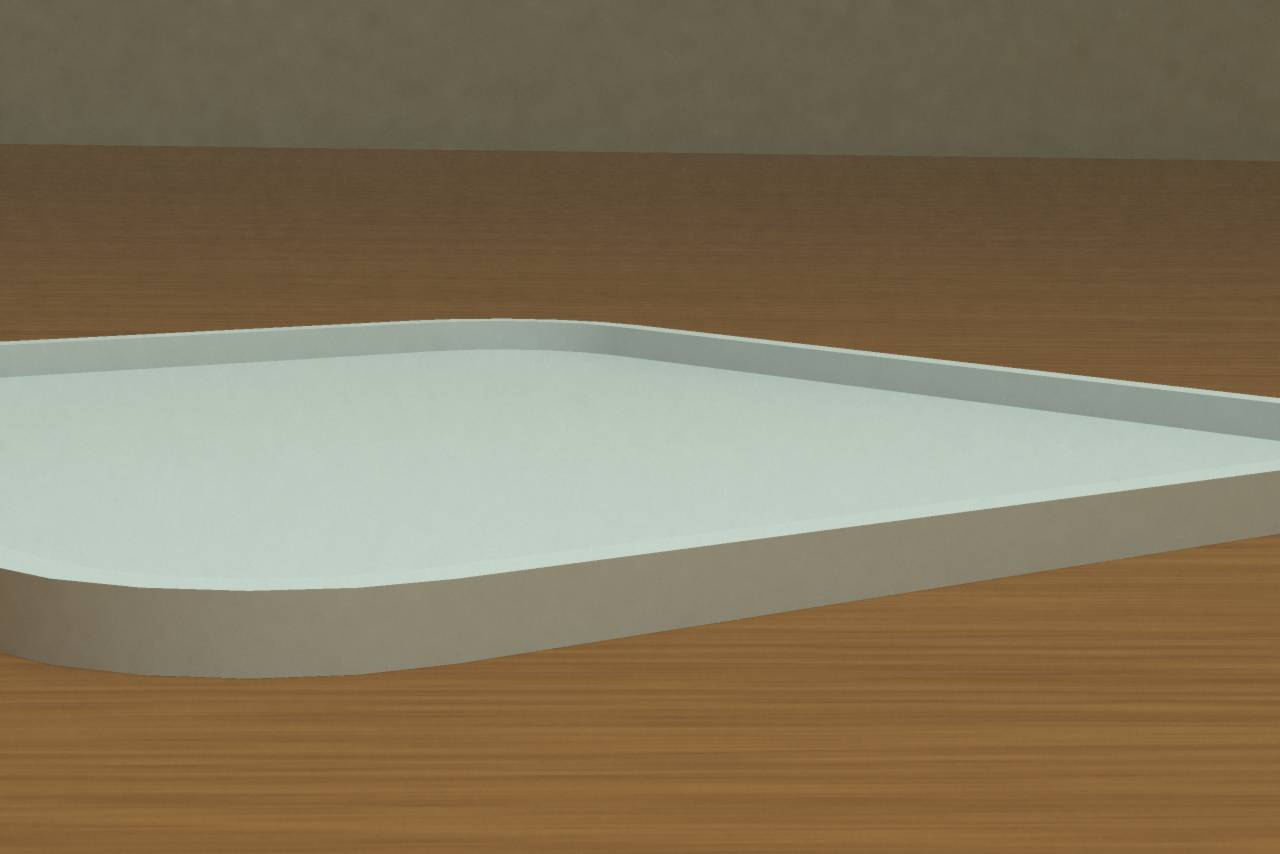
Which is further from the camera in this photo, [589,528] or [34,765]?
[589,528]

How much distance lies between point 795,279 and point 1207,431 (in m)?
0.522

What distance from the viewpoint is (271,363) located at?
0.657 metres

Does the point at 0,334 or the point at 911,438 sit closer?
the point at 911,438

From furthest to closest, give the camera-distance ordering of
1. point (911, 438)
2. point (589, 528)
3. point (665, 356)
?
point (665, 356) > point (911, 438) > point (589, 528)

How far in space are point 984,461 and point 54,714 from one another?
0.793 feet

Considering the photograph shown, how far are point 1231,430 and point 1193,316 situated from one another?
36.4cm

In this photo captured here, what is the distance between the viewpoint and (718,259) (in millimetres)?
1191

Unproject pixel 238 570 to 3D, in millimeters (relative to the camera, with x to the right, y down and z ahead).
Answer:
(-57, 20, 366)

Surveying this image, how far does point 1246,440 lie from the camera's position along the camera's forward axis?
530 mm

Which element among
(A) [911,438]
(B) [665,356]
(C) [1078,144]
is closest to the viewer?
(A) [911,438]

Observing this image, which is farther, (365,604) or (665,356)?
(665,356)

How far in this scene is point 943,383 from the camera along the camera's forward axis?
1.971ft

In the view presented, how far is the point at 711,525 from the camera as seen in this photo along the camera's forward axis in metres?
0.412

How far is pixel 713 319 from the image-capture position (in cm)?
85.2

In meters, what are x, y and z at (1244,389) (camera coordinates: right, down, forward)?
(0.155, -0.010, 0.658)

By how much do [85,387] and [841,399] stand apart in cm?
17.5

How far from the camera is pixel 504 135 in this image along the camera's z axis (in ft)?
13.083

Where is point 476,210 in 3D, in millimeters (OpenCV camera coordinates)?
(-108, -144, 1706)

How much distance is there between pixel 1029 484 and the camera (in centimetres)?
46.3

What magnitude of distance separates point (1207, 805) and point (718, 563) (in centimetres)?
10.2

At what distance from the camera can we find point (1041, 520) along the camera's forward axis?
1.282 feet

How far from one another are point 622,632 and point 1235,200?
187.3 cm
